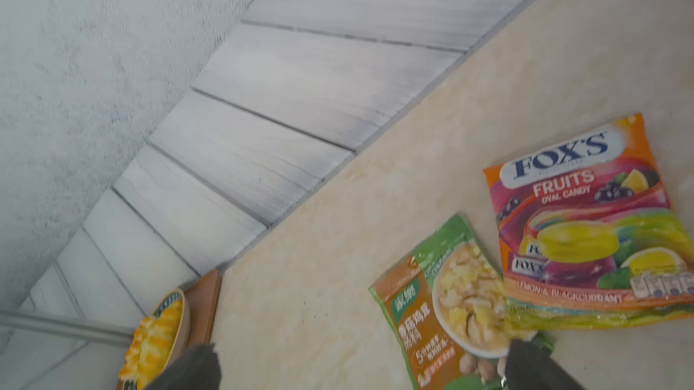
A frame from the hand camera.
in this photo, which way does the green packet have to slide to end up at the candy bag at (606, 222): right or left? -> right
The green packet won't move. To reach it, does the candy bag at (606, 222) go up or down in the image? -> down
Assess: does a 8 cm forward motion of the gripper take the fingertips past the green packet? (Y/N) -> N
